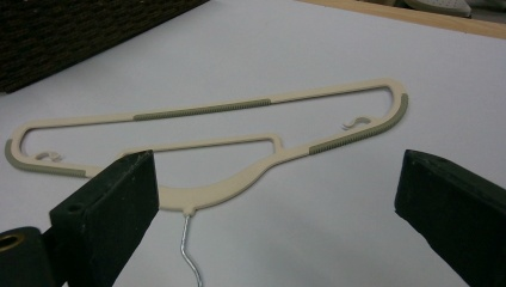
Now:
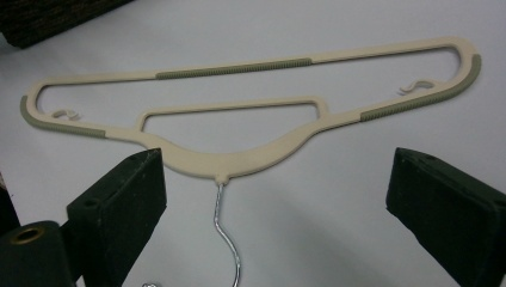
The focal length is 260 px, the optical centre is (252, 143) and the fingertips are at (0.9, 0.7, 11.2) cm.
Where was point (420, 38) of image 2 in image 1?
[362, 79]
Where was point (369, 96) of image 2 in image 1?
[317, 131]
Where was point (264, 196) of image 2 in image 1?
[225, 225]
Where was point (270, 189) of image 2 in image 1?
[231, 218]
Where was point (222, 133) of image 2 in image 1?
[191, 169]
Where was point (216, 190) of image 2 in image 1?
[183, 221]
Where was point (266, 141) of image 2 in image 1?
[229, 175]
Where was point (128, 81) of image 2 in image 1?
[107, 123]
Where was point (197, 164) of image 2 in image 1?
[167, 198]
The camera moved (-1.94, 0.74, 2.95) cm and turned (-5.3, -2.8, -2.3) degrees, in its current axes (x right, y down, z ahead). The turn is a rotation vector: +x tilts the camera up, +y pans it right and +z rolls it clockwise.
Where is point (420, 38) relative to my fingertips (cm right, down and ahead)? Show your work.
Same point in image 1: (362, 79)
Lens distortion: small
Without the rotation = (362, 79) rotated by (5.3, 2.8, 2.3) degrees = (384, 56)
Shift in x = 384 − 420 = -36 px
Pixels from centre = 384 − 252 = 132 px
Depth = (focal length × move right − pixels from centre × move ahead) / shift = (260 × (-1.94) − 132 × 2.95) / (-36) = (-504.4 − 389.4) / (-36) = -893.8 / (-36) = 24.8 cm
Right of the camera ≈ 16.2 cm
Down from the camera ≈ -10.0 cm
From the fingertips = (right, down, depth) − fingertips = (16.2, -10.0, 24.8) − (0.9, 0.7, 11.2) = (15.3, -10.7, 13.6) cm
Between the fingers? no
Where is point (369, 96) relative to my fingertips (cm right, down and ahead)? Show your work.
Same point in image 1: (317, 131)
Lens distortion: small
Without the rotation = (317, 131) rotated by (5.3, 2.8, 2.3) degrees = (332, 109)
Shift in x = 332 − 369 = -37 px
Pixels from centre = 332 − 252 = 80 px
Depth = (focal length × move right − pixels from centre × move ahead) / shift = (260 × (-1.94) − 80 × 2.95) / (-37) = (-504.4 − 236) / (-37) = -740.4 / (-37) = 20.0 cm
Right of the camera = (x − centre x) × depth / focal length = (369 − 252) × 20.0 / 260 = 9.0 cm
Down from the camera = (y − centre y) × depth / focal length = (96 − 143) × 20.0 / 260 = -3.6 cm
From the fingertips = (right, down, depth) − fingertips = (9.0, -3.6, 20.0) − (0.9, 0.7, 11.2) = (8.1, -4.3, 8.8) cm
Between the fingers? no
